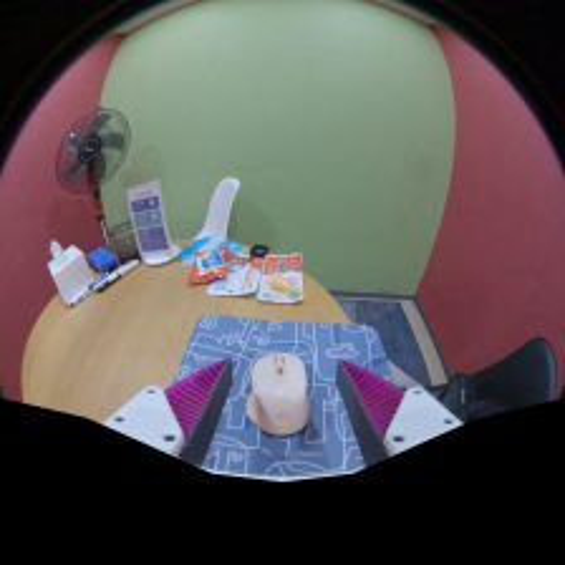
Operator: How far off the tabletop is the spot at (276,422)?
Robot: Its height is 2.6 centimeters.
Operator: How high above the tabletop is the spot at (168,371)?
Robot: It's 0.0 centimeters up.
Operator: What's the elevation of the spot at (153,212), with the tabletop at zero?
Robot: Its height is 13.4 centimeters.
